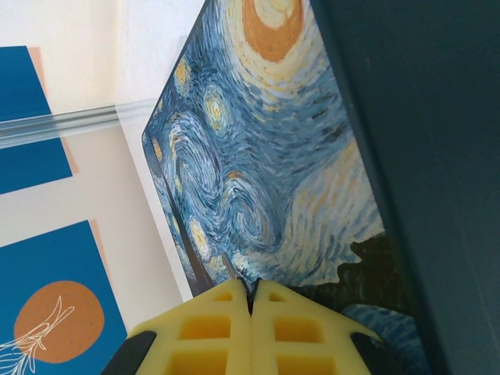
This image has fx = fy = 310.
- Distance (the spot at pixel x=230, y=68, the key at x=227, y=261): 7.5 cm.
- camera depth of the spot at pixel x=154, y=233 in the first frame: 75.2 cm.
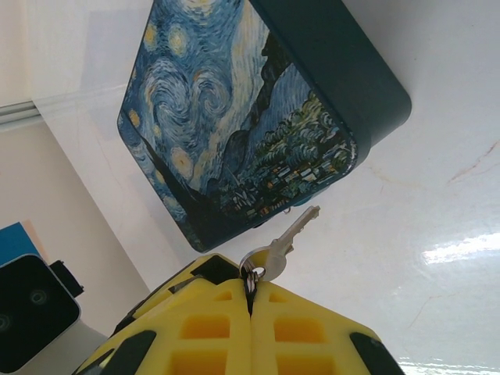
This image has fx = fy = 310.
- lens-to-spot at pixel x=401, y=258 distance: 21.0 cm.
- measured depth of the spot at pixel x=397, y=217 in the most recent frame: 20.0 cm.
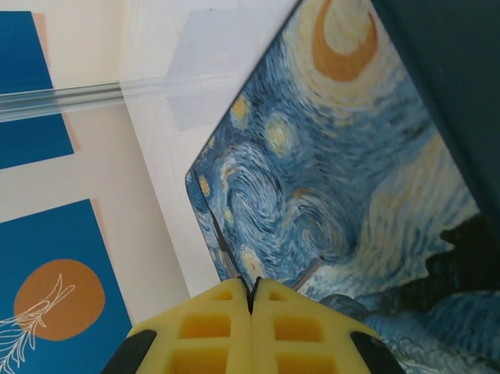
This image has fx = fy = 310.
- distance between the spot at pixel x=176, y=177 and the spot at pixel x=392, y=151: 40.1 cm.
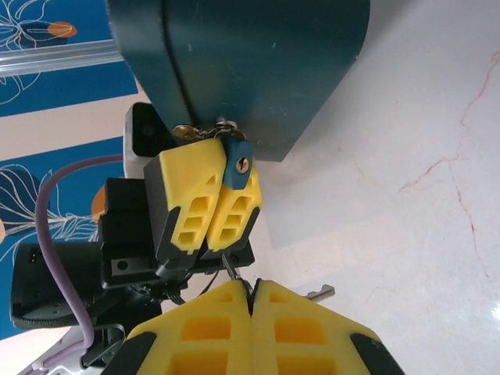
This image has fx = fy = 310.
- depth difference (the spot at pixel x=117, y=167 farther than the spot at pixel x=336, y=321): 74.0 cm.
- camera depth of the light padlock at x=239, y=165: 15.2 cm.
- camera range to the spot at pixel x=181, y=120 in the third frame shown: 40.4 cm.
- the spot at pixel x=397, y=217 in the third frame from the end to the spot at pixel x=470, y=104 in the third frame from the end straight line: 8.0 cm.
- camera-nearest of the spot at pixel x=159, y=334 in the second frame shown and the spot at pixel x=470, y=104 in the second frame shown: The spot at pixel x=159, y=334 in the second frame shown.
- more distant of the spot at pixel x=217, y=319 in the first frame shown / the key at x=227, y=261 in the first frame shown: The key at x=227, y=261 in the first frame shown.
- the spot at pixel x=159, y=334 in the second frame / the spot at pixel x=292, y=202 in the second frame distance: 10.2 cm.
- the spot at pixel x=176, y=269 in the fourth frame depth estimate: 18.4 cm.
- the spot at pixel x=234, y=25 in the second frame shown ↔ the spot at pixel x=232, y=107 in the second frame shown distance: 3.7 cm.
